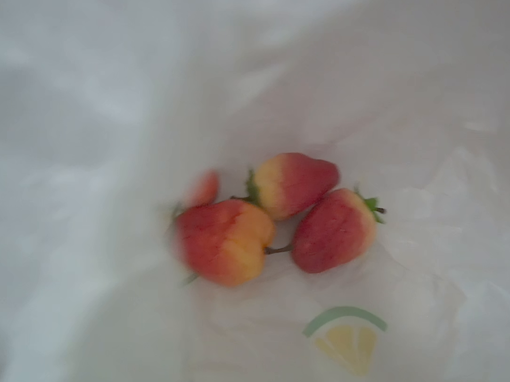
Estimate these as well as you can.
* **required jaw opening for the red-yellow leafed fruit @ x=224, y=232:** 0.071 m
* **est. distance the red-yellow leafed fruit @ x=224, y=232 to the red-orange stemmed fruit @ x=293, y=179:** 0.069 m
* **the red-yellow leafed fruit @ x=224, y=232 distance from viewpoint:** 0.226 m
